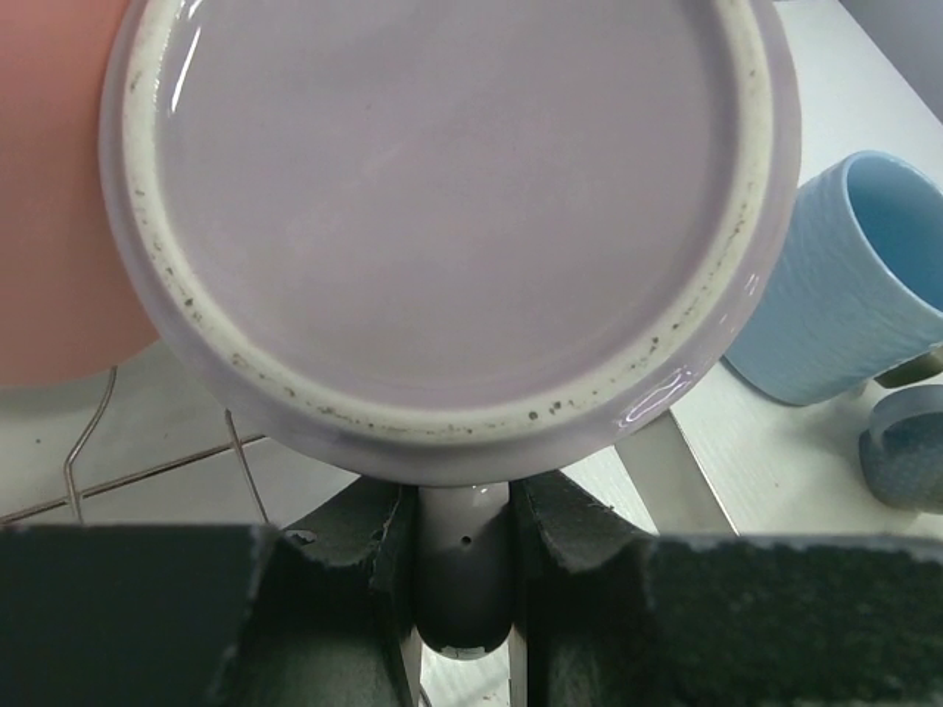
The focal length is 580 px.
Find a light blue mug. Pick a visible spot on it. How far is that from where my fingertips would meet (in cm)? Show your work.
Where the fingertips would meet: at (472, 429), depth ≈ 14.9 cm
Light blue mug: at (849, 308), depth ≈ 24.0 cm
Forward = object depth - fingertip depth = 24.0 - 14.9 = 9.1 cm
Right of the fingertips ≈ 15.8 cm
Down from the fingertips ≈ -3.9 cm
Distance = √(forward² + right² + down²) = √(9.1² + 15.8² + (-3.9)²) = 18.6 cm
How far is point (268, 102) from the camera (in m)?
0.089
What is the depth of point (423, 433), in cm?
7.9
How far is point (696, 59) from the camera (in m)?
0.085
